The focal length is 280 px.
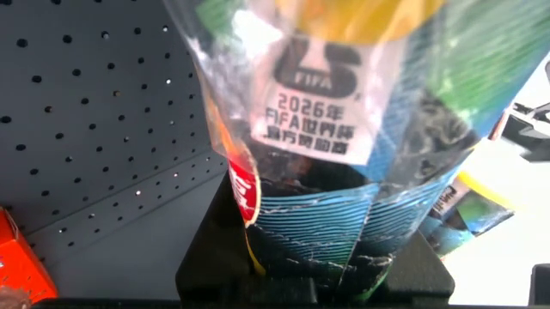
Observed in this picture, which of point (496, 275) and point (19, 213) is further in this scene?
point (496, 275)

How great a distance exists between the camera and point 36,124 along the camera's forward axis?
0.675 feet

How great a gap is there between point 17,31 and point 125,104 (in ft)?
0.286

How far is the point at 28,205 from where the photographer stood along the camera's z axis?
0.760 ft

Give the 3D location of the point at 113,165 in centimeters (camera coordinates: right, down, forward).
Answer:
(-16.0, 0.6, 27.4)

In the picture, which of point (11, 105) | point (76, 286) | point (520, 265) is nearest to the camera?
point (11, 105)

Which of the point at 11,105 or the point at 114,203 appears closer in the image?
the point at 11,105

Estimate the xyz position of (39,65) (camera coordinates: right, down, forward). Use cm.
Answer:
(-16.2, -6.5, 19.1)

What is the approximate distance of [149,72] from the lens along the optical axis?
0.832 feet

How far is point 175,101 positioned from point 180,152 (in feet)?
0.227

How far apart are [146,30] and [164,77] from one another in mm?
46

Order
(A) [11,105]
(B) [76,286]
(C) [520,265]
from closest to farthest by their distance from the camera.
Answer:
(A) [11,105] → (B) [76,286] → (C) [520,265]

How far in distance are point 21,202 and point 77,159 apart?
52 millimetres

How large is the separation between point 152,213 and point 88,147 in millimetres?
131

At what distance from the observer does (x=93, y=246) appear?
29.9cm

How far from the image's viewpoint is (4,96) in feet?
0.605

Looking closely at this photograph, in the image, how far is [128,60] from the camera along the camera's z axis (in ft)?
0.766

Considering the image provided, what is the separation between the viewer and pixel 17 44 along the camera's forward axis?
0.580 feet

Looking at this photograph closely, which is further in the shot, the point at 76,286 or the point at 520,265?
the point at 520,265

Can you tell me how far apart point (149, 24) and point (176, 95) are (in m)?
0.074

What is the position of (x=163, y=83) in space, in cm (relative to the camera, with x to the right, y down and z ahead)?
(-10.8, -7.3, 27.1)

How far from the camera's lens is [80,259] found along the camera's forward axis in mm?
288

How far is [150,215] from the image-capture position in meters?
0.347
